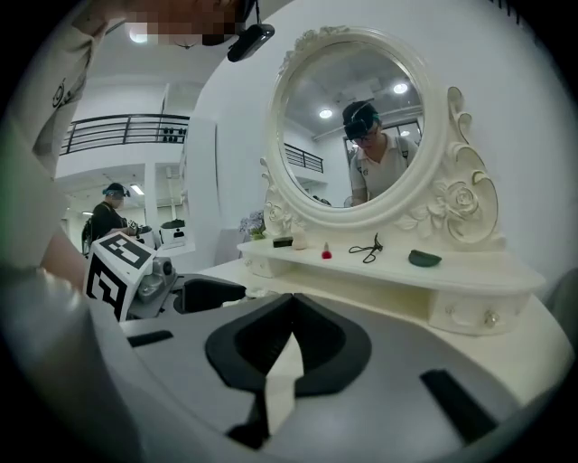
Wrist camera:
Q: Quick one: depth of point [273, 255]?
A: 33.7 centimetres
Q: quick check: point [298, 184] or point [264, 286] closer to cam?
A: Point [264, 286]
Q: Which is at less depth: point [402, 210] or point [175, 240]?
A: Point [402, 210]
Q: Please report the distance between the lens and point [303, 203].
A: 38.6 centimetres
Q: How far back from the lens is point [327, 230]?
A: 35.2 centimetres
